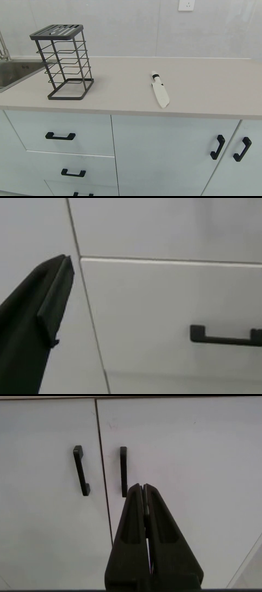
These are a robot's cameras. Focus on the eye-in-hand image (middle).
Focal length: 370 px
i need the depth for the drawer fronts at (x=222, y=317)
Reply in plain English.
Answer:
The depth is 46.1cm.
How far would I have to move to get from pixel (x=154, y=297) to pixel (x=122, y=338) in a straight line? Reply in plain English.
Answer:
About 8.8cm apart.
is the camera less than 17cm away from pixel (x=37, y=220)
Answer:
No
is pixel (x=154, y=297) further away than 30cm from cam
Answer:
Yes
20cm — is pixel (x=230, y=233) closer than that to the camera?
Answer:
No
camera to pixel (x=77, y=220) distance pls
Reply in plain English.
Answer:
40.9cm.
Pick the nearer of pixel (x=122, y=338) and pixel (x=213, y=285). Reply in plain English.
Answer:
Going with pixel (x=213, y=285).
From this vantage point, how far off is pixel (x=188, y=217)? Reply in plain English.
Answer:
That's 38.2cm.
